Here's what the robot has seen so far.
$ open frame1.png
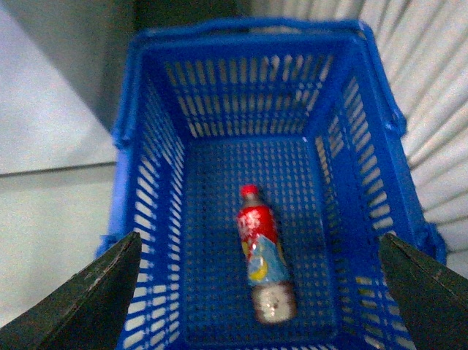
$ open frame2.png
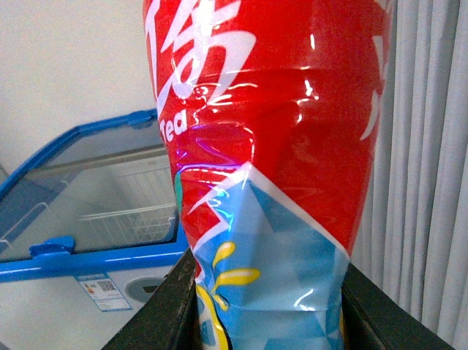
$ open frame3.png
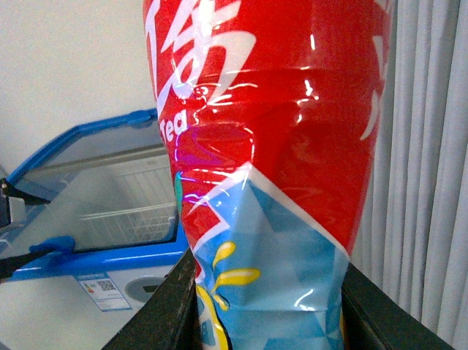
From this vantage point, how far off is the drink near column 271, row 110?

6.0 centimeters

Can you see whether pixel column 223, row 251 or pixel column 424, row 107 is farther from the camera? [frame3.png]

Pixel column 424, row 107

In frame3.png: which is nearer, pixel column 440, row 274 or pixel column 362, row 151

Pixel column 362, row 151

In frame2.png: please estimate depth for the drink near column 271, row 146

6.0 centimeters

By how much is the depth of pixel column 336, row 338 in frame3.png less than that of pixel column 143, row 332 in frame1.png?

29.9 centimeters

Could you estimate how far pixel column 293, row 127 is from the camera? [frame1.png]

57.8 centimeters

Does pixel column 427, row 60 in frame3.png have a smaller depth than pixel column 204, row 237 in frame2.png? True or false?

False

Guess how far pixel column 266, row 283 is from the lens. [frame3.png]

6.3 centimeters

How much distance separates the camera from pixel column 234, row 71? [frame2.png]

6.1 centimeters

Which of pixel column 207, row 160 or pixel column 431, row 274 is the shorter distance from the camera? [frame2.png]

Pixel column 207, row 160

